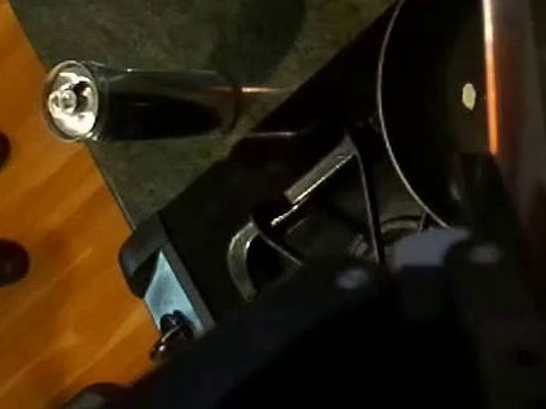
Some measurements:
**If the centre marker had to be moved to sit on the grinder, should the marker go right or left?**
left

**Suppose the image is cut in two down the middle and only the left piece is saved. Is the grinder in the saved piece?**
yes

